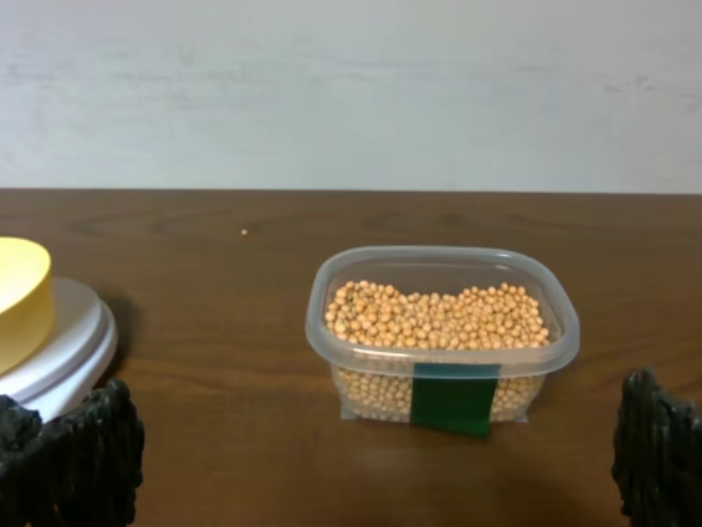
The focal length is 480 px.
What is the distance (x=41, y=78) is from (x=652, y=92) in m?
0.724

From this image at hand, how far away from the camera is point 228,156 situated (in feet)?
1.989

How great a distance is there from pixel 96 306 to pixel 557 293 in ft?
1.037

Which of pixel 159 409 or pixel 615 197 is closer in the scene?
pixel 159 409

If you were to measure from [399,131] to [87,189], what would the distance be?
0.414 m

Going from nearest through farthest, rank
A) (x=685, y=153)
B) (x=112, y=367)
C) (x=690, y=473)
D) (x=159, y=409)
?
(x=690, y=473) < (x=159, y=409) < (x=112, y=367) < (x=685, y=153)

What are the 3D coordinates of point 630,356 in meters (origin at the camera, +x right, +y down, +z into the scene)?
(0.211, 0.070, 0.350)

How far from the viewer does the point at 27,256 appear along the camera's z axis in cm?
33.0

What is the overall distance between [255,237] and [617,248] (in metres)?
0.385

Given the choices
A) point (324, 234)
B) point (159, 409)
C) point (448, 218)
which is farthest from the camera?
point (448, 218)

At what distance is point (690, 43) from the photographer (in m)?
0.532

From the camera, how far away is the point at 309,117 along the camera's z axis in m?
0.580

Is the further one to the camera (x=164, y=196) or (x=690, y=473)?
(x=164, y=196)

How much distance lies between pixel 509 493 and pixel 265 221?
385 mm

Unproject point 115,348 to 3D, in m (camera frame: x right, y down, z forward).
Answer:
(-0.168, 0.060, 0.346)

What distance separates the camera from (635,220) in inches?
21.81

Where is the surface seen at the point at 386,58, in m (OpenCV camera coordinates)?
(0.041, -0.236, 0.545)

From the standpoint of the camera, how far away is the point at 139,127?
590 millimetres

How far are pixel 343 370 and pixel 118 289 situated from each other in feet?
0.894

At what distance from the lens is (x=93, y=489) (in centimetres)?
8.2

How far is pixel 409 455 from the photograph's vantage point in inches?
10.99

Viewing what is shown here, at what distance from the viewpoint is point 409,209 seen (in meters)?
0.567

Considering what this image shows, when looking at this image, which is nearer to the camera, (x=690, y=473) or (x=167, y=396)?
(x=690, y=473)
